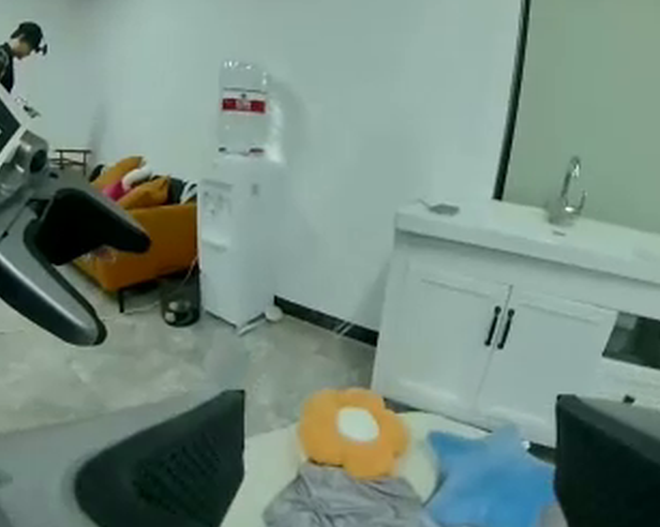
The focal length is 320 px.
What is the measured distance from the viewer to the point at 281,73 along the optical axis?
4.636 feet

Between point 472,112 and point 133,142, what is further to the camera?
point 133,142

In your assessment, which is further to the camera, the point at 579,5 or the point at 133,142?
the point at 133,142

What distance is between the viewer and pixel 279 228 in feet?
5.444

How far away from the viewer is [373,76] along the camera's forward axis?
1198 mm

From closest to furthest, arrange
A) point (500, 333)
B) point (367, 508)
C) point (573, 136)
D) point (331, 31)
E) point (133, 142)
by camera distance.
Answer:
point (367, 508) → point (500, 333) → point (573, 136) → point (331, 31) → point (133, 142)

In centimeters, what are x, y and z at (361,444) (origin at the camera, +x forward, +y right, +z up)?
(72.9, 6.2, -43.5)

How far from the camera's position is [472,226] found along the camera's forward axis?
718 millimetres

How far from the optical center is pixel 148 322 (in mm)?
1594

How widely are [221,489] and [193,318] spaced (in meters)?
1.739

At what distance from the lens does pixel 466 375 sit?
2.820 ft

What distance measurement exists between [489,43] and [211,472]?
136.1cm

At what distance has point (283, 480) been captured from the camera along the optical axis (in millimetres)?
667

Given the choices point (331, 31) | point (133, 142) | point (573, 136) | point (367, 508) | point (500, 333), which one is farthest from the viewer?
point (133, 142)

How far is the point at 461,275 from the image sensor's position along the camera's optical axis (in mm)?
780

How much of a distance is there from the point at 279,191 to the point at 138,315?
3.224ft

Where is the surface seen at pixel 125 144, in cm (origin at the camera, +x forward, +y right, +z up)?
(224.6, -157.8, 86.3)

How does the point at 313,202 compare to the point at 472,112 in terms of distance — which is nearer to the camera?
the point at 472,112

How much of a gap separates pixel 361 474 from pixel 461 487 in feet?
0.749

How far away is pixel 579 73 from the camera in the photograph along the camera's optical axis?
87.9cm

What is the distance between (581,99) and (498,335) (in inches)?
38.08

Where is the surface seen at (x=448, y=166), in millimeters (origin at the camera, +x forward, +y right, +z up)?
(1153, 451, 377)

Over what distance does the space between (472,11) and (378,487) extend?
154.5 cm
